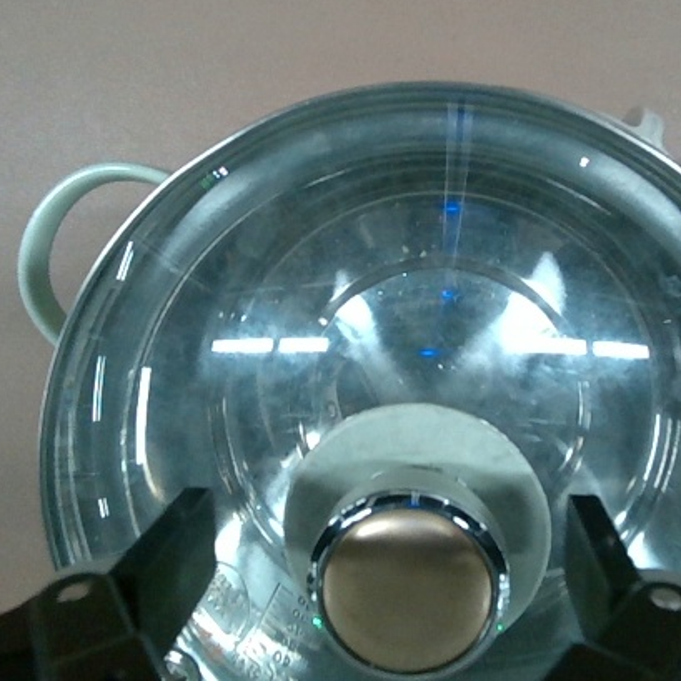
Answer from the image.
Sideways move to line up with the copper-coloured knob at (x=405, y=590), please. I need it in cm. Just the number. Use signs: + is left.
-0.5
